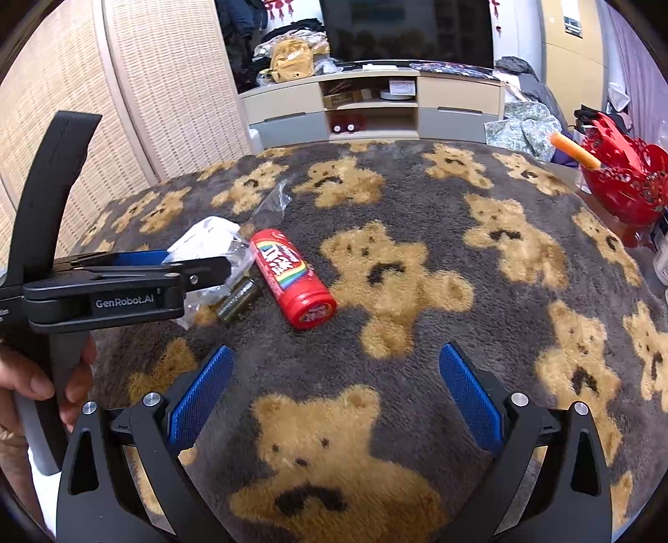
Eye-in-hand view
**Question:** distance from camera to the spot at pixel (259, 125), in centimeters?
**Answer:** About 127.8 cm

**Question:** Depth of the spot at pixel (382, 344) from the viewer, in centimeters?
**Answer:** About 15.3 cm

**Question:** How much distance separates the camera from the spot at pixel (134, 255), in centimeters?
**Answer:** About 15.9 cm

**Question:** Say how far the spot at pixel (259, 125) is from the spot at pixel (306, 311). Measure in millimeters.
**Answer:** About 1493 mm

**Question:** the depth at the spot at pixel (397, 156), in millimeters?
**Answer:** About 328 mm

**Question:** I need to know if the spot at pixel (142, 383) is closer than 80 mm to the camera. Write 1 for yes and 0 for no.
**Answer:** 0

